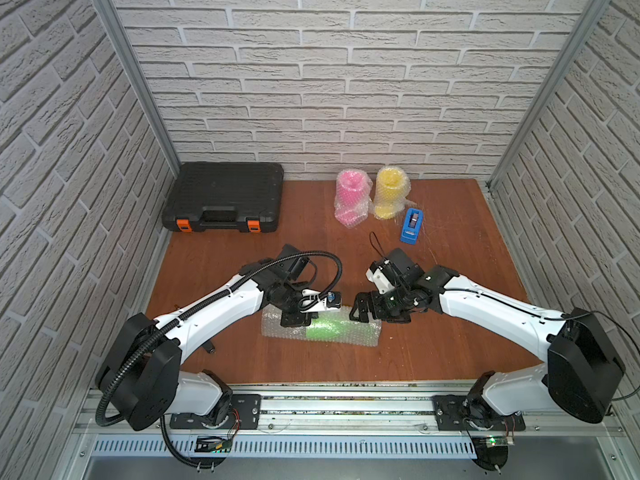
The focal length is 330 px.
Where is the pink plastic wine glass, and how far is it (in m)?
(352, 188), 0.979 m
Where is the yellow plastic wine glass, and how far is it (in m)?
(391, 182), 1.056 m
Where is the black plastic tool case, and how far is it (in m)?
(211, 194), 1.105 m
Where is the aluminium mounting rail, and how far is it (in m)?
(350, 423), 0.748 m
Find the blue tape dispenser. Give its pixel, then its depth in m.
(411, 229), 1.052 m
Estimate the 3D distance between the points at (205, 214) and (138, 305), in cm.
32.9
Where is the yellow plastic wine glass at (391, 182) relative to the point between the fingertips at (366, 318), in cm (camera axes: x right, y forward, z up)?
11.2, 23.4, 36.7
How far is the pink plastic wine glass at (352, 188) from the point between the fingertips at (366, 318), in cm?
37.6
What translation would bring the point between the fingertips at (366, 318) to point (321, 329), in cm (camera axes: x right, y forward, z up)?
-11.3, -0.9, -2.5
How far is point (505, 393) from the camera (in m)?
0.592
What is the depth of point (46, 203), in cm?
63.7
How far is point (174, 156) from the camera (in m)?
1.151
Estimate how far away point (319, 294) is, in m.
0.706
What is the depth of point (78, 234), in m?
0.731
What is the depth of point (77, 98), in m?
0.720
